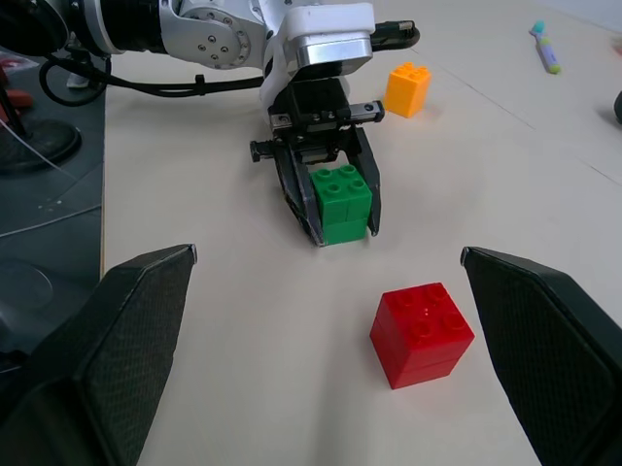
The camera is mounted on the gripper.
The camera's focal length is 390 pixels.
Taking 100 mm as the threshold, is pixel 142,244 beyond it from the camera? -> Yes
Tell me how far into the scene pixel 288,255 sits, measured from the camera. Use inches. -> About 9 in from the camera.
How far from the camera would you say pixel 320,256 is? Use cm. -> Its depth is about 24 cm.
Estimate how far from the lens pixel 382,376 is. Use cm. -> It's about 18 cm away.
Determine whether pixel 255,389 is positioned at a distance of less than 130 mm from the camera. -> No
